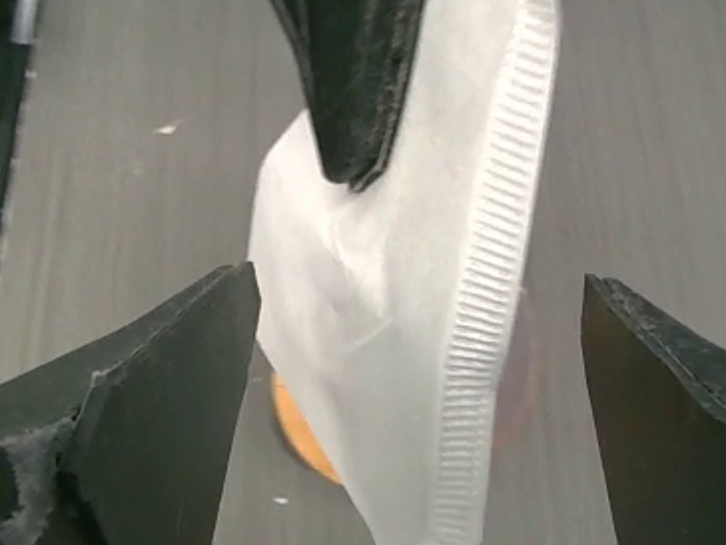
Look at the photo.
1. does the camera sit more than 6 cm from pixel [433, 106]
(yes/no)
Yes.
